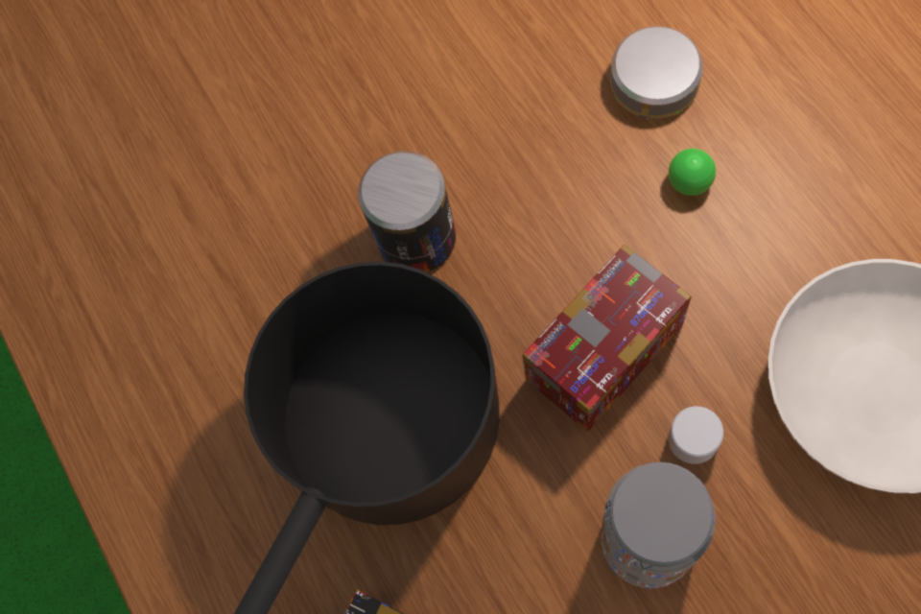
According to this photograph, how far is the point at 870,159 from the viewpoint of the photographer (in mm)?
1014

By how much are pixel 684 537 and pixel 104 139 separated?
690mm

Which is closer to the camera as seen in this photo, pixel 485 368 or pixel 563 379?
pixel 563 379

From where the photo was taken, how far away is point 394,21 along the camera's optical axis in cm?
111.3

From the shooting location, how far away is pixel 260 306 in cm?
102.2

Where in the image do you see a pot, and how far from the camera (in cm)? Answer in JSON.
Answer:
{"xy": [368, 403], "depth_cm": 97.6}

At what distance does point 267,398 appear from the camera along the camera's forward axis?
92.6 centimetres

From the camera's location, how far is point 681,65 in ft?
3.364

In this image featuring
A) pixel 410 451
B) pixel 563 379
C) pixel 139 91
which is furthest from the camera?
pixel 139 91

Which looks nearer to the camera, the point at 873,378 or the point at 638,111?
the point at 873,378

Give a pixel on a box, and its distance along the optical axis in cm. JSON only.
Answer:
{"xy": [605, 337], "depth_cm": 90.1}

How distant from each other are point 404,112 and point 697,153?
0.941ft

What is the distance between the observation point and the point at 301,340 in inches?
37.98

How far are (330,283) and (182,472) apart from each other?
0.224 metres

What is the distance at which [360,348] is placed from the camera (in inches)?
39.14

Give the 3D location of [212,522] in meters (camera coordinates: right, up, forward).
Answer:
(-0.216, -0.187, 0.957)

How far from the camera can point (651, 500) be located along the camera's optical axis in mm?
788

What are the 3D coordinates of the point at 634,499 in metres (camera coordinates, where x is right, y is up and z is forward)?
(0.125, -0.138, 0.789)

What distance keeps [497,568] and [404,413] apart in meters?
0.156
